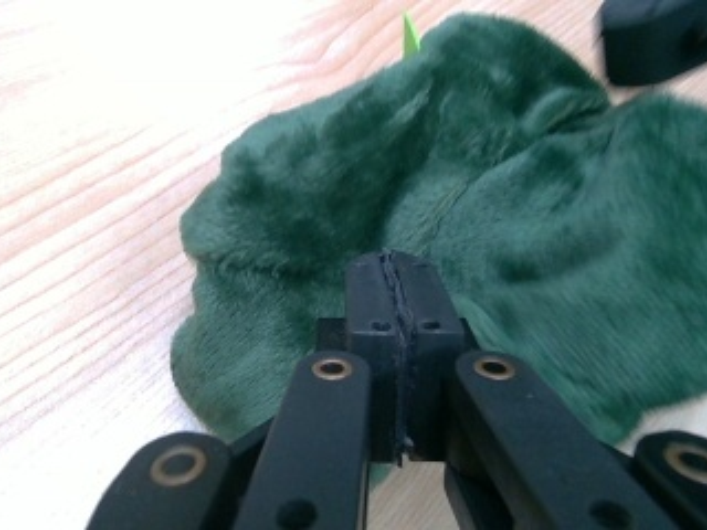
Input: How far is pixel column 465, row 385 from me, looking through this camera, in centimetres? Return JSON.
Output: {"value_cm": 6.8}
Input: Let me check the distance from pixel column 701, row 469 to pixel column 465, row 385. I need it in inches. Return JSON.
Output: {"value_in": 1.1}
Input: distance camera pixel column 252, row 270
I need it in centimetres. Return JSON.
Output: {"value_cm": 11.7}
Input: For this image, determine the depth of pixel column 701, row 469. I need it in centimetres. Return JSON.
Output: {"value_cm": 5.7}
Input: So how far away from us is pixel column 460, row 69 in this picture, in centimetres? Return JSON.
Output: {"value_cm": 15.9}
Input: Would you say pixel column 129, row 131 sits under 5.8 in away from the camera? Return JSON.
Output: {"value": false}
